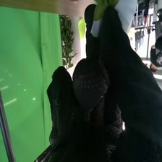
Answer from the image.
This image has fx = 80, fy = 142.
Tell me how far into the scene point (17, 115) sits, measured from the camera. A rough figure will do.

39 inches

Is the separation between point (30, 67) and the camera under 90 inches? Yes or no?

yes

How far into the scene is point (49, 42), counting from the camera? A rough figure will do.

46 inches

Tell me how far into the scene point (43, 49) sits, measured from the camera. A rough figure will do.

44 inches

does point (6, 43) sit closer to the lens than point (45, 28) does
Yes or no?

yes

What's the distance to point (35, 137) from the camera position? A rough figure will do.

46 inches

